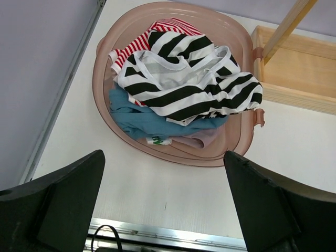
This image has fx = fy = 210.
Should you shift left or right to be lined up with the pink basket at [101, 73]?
Left
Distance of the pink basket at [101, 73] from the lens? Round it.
0.41 m
